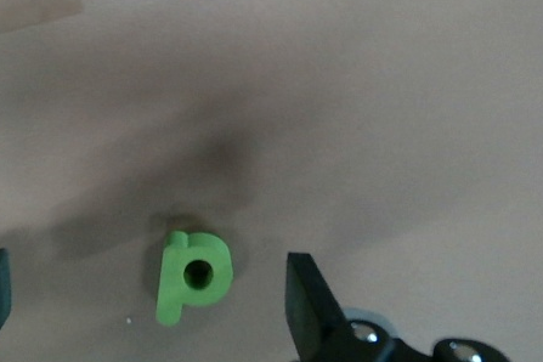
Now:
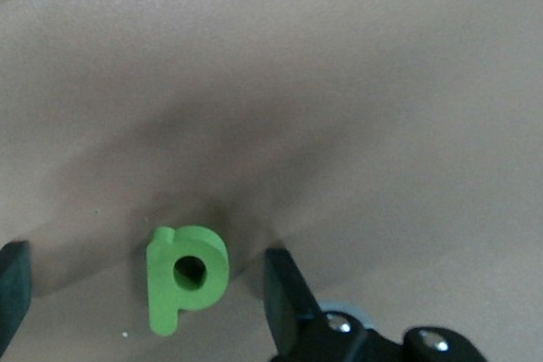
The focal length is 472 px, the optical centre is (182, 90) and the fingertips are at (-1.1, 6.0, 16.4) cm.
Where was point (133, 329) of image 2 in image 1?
[137, 317]
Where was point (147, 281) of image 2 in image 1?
[159, 279]
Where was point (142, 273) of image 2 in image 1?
[152, 269]
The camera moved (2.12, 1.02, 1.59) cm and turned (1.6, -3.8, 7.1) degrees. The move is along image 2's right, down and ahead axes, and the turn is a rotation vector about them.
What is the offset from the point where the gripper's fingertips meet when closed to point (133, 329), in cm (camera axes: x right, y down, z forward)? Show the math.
Same point in image 1: (137, 317)
Lens distortion: small
With the camera's turn undone = (137, 317) rotated by (-1.6, 3.8, -7.1) degrees = (197, 335)
Parallax in x = 197 − 133 = 64 px
Pixels from centre = 197 − 182 = 15 px
Depth = (focal length × move right − pixels from centre × move ahead) / parallax = (472 × 2.12 − 15 × 1.59) / 64 = (1000.64 − 23.85) / 64 = 976.79 / 64 = 15.3 cm
Right of the camera = (x − centre x) × depth / focal length = (133 − 182) × 15.3 / 472 = -1.6 cm
Down from the camera = (y − centre y) × depth / focal length = (329 − 90) × 15.3 / 472 = 7.7 cm
From the fingertips = (right, down, depth) − fingertips = (-1.6, 7.7, 15.3) − (-1.1, 6.0, 16.4) = (-0.5, 1.7, -1.1) cm
Between the fingers? maybe
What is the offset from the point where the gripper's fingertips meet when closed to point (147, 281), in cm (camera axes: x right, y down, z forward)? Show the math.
Same point in image 1: (159, 279)
Lens distortion: small
With the camera's turn undone = (159, 279) rotated by (-1.6, 3.8, -7.1) degrees = (215, 294)
Parallax in x = 215 − 147 = 68 px
Pixels from centre = 215 − 182 = 33 px
Depth = (focal length × move right − pixels from centre × move ahead) / parallax = (472 × 2.12 − 33 × 1.59) / 68 = (1000.64 − 52.47) / 68 = 948.17 / 68 = 13.9 cm
Right of the camera = (x − centre x) × depth / focal length = (147 − 182) × 13.9 / 472 = -1.0 cm
Down from the camera = (y − centre y) × depth / focal length = (281 − 90) × 13.9 / 472 = 5.6 cm
From the fingertips = (right, down, depth) − fingertips = (-1.0, 5.6, 13.9) − (-1.1, 6.0, 16.4) = (0.1, -0.4, -2.5) cm
Between the fingers? yes
